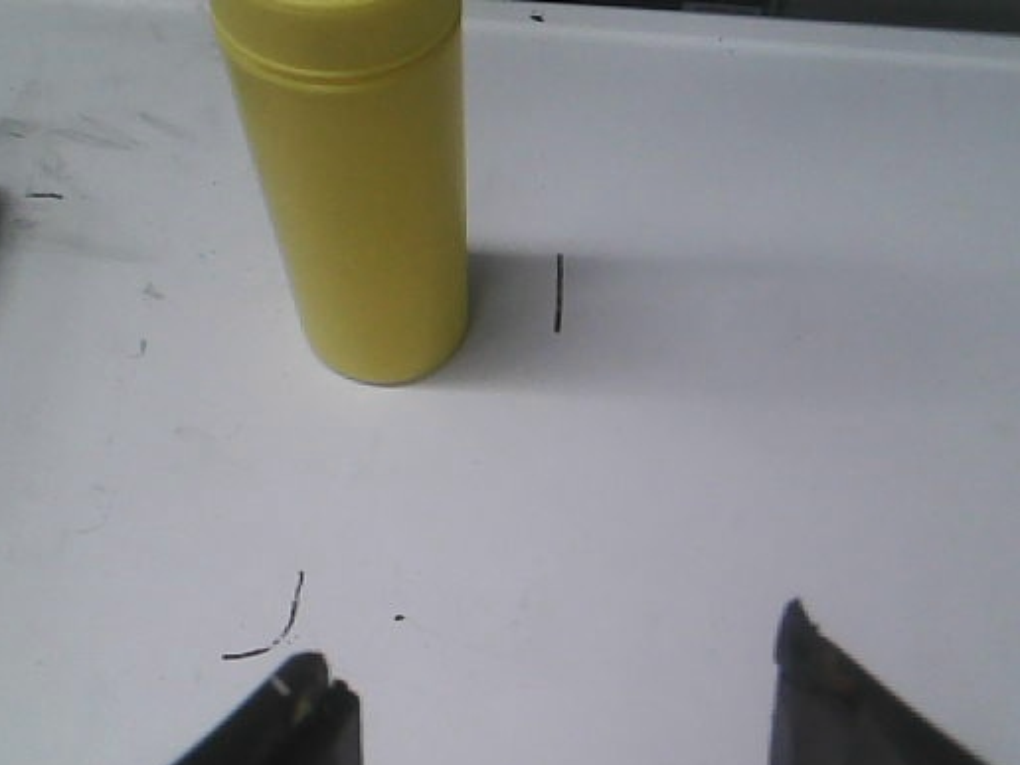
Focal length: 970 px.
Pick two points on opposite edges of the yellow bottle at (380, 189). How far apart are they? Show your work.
Physical size ≈ 5.8 cm
Edge pixels: (266, 192), (464, 187)
Size in pixels = √((464 − 266)² + (192 − 187)²) = 198 px
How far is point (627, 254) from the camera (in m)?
0.397
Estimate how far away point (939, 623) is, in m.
0.329
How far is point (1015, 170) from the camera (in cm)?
42.9
